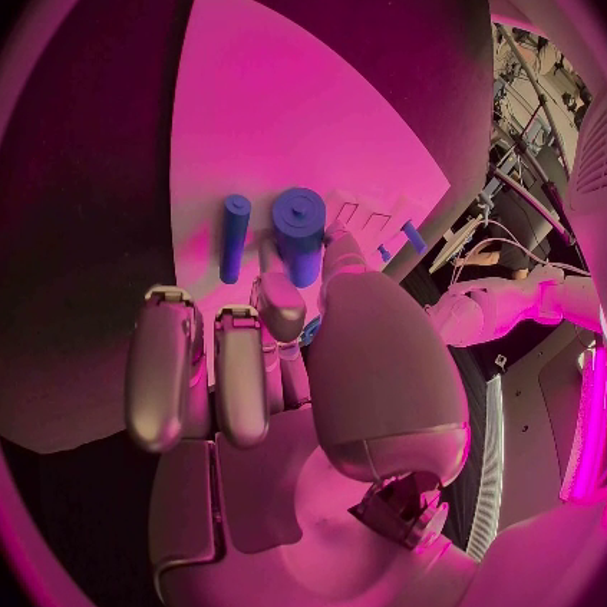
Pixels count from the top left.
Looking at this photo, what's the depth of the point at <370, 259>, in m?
It's about 0.27 metres away.
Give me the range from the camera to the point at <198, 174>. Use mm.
Maybe 76 millimetres.
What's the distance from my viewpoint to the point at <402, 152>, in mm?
Depth: 142 millimetres.
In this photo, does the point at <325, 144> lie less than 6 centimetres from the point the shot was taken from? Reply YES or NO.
NO
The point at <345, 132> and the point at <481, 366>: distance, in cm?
Straight line: 299 centimetres.
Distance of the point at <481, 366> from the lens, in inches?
About 72 inches.
